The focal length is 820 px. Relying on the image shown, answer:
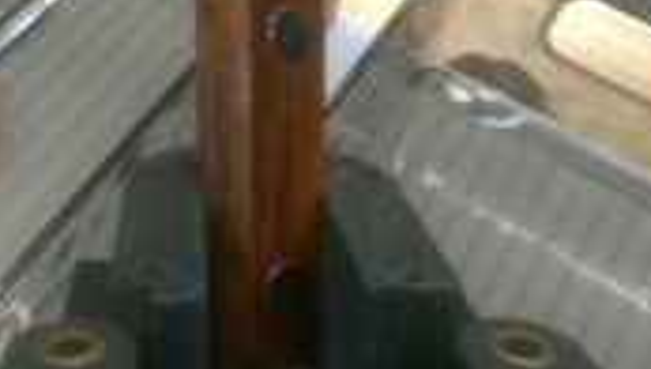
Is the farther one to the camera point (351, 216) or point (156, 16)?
point (156, 16)

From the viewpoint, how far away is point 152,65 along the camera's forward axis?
29.8cm

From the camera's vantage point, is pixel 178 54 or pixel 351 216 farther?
pixel 178 54

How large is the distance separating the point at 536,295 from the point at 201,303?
22.1 centimetres

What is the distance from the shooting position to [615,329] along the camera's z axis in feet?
0.92

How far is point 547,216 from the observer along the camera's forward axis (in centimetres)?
29.8

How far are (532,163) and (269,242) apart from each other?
0.763 feet

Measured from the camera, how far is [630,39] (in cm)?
27.9

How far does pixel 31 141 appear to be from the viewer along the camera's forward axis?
0.888 feet

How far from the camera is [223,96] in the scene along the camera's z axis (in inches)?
3.51

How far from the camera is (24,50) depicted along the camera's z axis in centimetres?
29.1

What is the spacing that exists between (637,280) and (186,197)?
0.23 m

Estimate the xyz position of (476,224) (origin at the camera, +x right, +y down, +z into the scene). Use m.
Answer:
(0.049, 0.013, 0.290)

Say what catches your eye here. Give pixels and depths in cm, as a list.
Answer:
- wooden utensil handle [257, 32]: 8.8 cm

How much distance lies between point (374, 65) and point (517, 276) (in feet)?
0.31

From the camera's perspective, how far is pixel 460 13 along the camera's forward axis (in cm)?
30.2

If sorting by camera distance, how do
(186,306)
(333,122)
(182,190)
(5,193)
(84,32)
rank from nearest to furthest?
(186,306) → (182,190) → (333,122) → (5,193) → (84,32)

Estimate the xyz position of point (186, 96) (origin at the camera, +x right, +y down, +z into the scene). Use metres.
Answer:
(-0.036, -0.023, 0.208)
